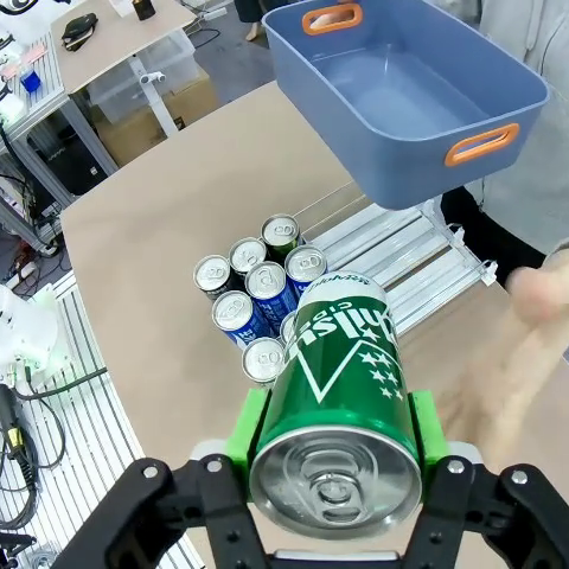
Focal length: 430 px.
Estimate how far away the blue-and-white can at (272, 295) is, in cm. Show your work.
True size: about 4.4 cm
Edges: (258, 305), (288, 285)
Size in the image = sqrt((288 - 258)^2 + (305 - 285)^2) = 36 px
Depth = focal length * true size / size in the image = 430 * 4.4 / 36 = 52.6 cm
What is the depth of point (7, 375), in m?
0.74
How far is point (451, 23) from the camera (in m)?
0.37
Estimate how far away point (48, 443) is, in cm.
72.6
